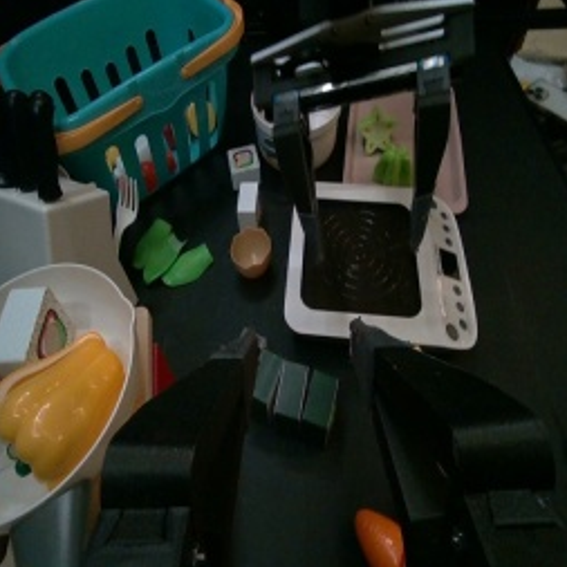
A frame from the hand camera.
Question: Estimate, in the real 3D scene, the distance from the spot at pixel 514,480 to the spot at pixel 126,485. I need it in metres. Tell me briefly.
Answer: It comes to 0.078 meters.

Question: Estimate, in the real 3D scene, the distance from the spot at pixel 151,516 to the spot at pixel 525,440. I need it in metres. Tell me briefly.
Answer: It comes to 0.076 meters.

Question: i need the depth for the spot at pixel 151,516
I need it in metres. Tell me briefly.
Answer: Maybe 0.070 meters.

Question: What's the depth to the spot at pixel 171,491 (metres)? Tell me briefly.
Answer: Roughly 0.070 meters from the viewpoint.

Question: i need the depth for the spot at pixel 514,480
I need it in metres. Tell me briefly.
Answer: That's 0.069 meters.

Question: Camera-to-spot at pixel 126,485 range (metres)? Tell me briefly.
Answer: I'd say 0.070 meters.

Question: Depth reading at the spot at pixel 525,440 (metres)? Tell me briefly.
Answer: It's roughly 0.070 meters from the lens.

